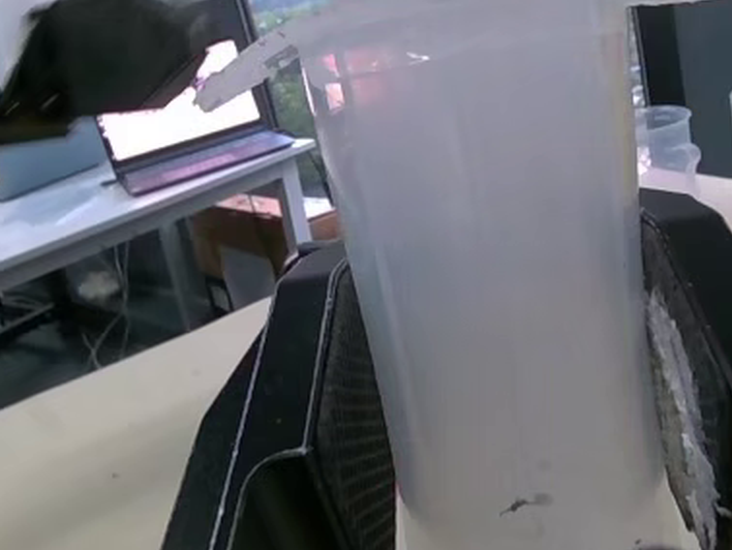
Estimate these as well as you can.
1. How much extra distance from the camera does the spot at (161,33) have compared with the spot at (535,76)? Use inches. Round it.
The depth of the spot at (161,33) exceeds that of the spot at (535,76) by 5 in.
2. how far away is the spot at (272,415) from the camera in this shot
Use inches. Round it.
From the viewpoint of this photo, the spot at (272,415) is 3 in away.
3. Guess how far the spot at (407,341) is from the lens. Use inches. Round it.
In camera coordinates, the spot at (407,341) has a depth of 3 in.
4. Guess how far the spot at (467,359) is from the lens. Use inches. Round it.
The spot at (467,359) appears at a camera distance of 3 in.
